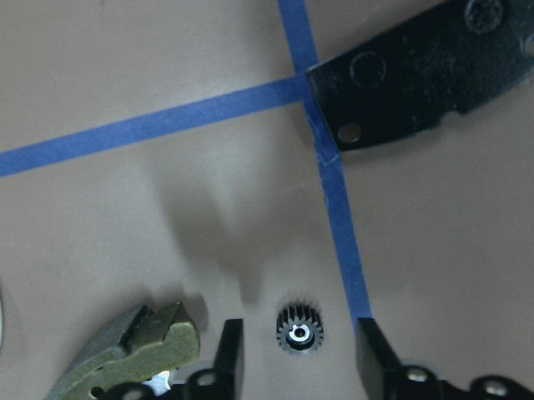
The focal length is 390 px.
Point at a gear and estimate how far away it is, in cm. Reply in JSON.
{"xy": [299, 327], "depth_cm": 17.7}
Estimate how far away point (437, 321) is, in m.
0.184
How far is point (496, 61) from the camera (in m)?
0.143
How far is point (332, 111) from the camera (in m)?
0.149
